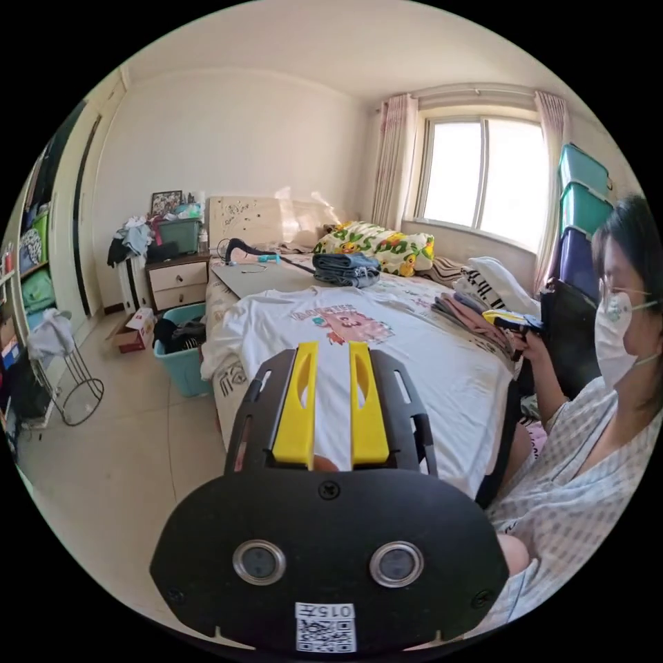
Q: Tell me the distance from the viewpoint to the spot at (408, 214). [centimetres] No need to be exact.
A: 231
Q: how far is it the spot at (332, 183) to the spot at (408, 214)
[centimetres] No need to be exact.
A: 126
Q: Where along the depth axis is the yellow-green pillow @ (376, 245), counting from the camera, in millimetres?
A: 1829
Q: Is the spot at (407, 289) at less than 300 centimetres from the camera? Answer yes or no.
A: Yes
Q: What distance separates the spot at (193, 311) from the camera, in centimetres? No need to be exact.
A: 120
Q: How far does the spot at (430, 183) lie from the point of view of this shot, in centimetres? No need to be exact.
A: 204
